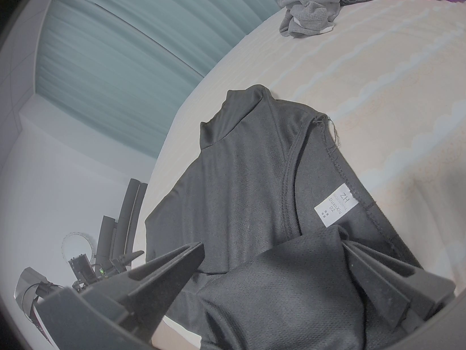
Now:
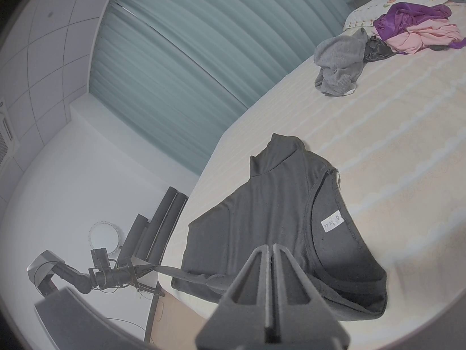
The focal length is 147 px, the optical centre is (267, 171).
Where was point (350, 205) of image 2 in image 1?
[363, 172]
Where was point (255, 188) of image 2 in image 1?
[208, 163]
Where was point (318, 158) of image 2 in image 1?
[294, 105]
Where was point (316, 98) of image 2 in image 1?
[283, 43]
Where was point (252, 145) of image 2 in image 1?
[206, 112]
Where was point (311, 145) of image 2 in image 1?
[281, 93]
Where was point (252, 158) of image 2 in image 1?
[202, 125]
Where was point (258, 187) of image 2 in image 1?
[211, 161]
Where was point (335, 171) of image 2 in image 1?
[326, 118]
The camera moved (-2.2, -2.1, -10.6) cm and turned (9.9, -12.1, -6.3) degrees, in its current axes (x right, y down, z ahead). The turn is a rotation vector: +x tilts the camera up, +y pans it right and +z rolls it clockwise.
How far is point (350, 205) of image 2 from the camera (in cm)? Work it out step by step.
Match in image 1: (363, 172)
Lens distortion: too large to triangulate
Depth ≈ 18.9 cm
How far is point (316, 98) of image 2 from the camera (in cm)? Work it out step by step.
Match in image 1: (283, 43)
Lens distortion: too large to triangulate
Depth ≈ 44.2 cm
